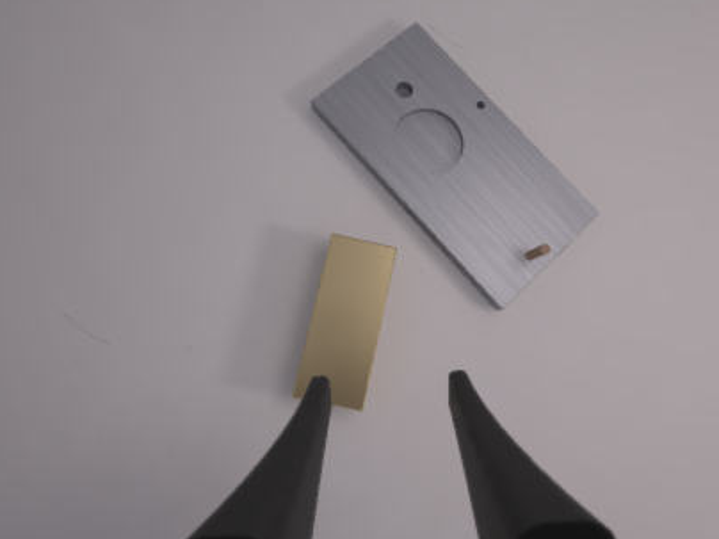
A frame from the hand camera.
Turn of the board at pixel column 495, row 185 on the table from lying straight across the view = 48°
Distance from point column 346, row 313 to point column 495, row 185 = 0.109 meters
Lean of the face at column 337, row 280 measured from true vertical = 90°
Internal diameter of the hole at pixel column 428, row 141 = 0.040 meters
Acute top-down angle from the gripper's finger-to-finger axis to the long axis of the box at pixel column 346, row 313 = 76°
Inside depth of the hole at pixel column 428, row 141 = 0.005 meters
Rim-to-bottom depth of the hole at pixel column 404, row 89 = 0.007 meters
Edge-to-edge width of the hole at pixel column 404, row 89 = 0.010 meters
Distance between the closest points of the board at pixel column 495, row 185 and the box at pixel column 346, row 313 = 0.022 meters
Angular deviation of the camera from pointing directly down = 9°
